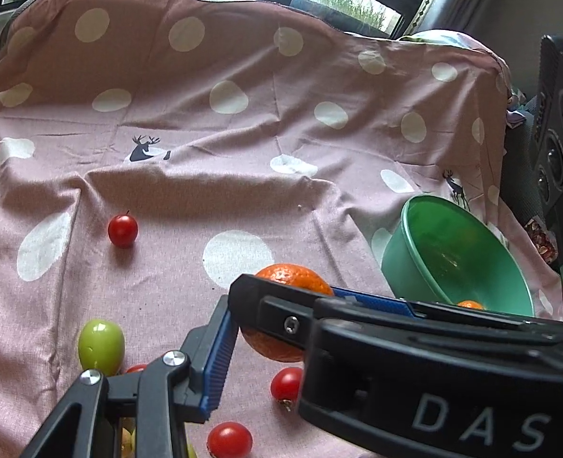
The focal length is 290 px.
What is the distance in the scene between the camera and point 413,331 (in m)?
0.056

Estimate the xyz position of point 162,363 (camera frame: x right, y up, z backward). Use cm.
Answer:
(-3.7, -4.1, -7.7)

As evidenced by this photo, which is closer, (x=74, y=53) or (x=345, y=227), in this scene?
(x=345, y=227)

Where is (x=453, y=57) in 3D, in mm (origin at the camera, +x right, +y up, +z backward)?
(421, 428, -539)

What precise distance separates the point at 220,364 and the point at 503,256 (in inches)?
14.58

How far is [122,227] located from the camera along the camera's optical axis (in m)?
0.219

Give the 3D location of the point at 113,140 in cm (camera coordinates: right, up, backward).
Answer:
(-21.5, 11.2, -31.6)

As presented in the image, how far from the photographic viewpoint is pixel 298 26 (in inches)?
19.14

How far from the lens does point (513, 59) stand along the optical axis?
0.804 metres

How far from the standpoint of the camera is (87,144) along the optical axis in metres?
0.296

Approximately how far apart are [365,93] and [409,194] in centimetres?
25.4

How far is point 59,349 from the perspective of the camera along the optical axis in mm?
135

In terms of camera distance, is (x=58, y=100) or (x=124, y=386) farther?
(x=58, y=100)

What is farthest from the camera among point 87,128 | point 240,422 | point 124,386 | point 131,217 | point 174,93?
point 174,93

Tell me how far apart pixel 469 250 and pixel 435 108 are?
0.379 meters

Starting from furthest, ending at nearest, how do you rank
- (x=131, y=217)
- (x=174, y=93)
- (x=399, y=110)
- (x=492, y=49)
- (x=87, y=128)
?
(x=492, y=49) → (x=399, y=110) → (x=174, y=93) → (x=87, y=128) → (x=131, y=217)

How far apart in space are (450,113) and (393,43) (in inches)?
8.44

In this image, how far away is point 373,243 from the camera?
0.323 m

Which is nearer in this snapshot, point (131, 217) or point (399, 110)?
point (131, 217)

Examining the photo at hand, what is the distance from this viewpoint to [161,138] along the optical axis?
35.0 cm

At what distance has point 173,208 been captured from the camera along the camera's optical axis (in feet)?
0.880

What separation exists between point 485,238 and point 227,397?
35.1cm

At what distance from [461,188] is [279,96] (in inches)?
16.74
